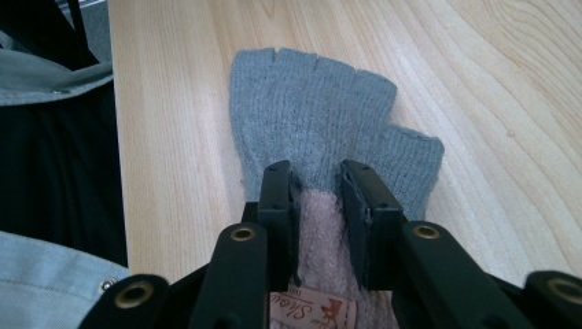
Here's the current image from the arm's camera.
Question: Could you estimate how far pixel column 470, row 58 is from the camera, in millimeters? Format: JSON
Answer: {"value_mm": 183}

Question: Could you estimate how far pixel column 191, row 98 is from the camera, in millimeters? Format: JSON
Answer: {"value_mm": 203}

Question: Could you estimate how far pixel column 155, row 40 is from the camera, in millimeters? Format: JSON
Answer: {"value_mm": 222}

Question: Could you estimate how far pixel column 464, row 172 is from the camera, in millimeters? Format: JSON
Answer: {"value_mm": 164}

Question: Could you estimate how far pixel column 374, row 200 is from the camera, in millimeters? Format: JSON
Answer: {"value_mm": 73}

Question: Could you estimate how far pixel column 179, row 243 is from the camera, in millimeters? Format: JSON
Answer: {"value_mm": 175}

